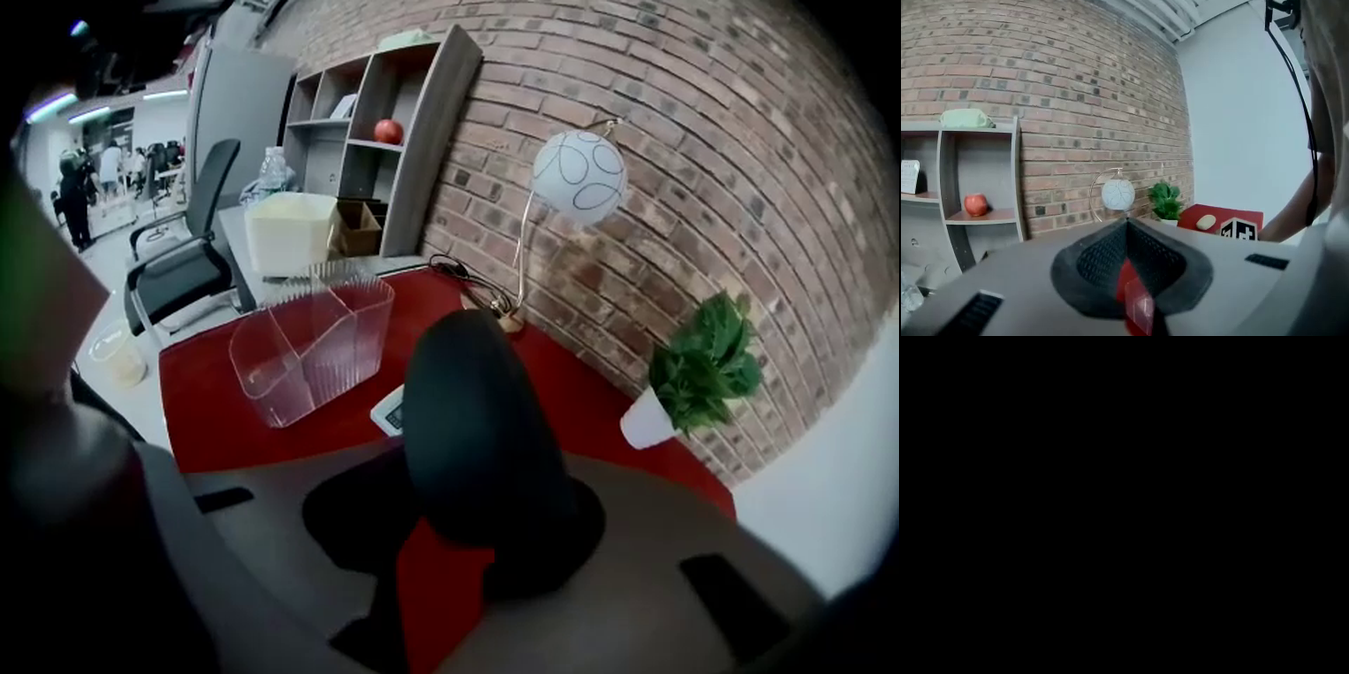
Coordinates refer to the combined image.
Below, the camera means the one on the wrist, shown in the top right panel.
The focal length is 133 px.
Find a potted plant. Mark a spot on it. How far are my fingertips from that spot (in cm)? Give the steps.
Where the fingertips would meet: at (1132, 213), depth ~ 11.0 cm
Potted plant: at (1166, 200), depth ~ 72.4 cm
Forward = object depth - fingertip depth = 72.4 - 11.0 = 61.4 cm
Right of the fingertips ~ 24.1 cm
Down from the fingertips ~ 22.4 cm
Straight-line distance = sqrt(forward**2 + right**2 + down**2) = sqrt(61.4**2 + 24.1**2 + 22.4**2) = 69.7 cm
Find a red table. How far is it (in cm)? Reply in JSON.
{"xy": [1217, 212], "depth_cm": 89.9}
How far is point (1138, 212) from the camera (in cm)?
79.9
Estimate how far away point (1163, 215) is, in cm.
70.2
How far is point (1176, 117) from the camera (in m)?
1.173
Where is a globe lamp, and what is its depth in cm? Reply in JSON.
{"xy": [1119, 192], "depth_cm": 46.9}
